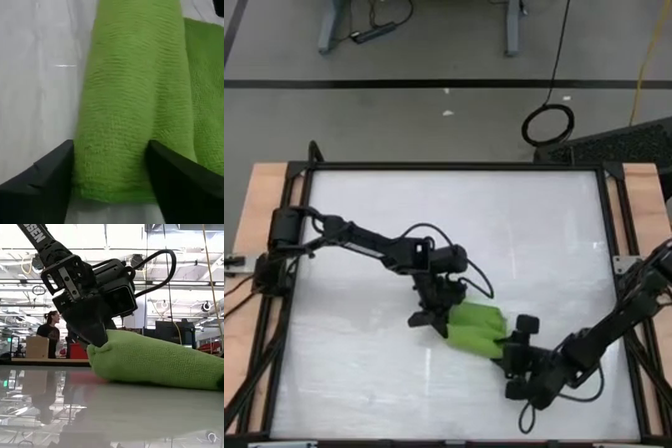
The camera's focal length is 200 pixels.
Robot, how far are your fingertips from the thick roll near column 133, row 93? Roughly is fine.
approx. 3 centimeters
